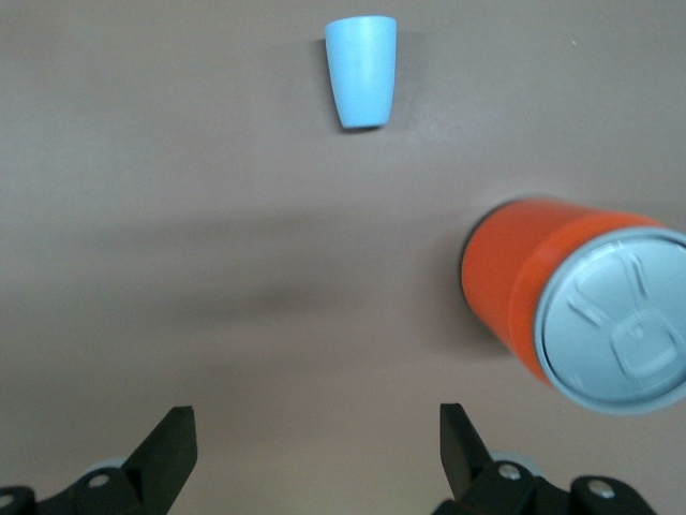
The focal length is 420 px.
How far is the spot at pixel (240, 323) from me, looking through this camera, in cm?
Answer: The spot at pixel (240, 323) appears at a camera distance of 55.9 cm.
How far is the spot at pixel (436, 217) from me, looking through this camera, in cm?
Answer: The spot at pixel (436, 217) appears at a camera distance of 52.7 cm.
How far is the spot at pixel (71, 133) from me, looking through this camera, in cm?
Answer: The spot at pixel (71, 133) appears at a camera distance of 50.7 cm.
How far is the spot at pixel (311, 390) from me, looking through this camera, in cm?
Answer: The spot at pixel (311, 390) appears at a camera distance of 58.0 cm.
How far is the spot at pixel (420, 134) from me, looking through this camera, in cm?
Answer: The spot at pixel (420, 134) appears at a camera distance of 50.5 cm.
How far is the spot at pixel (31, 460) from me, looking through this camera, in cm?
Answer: The spot at pixel (31, 460) appears at a camera distance of 60.6 cm.
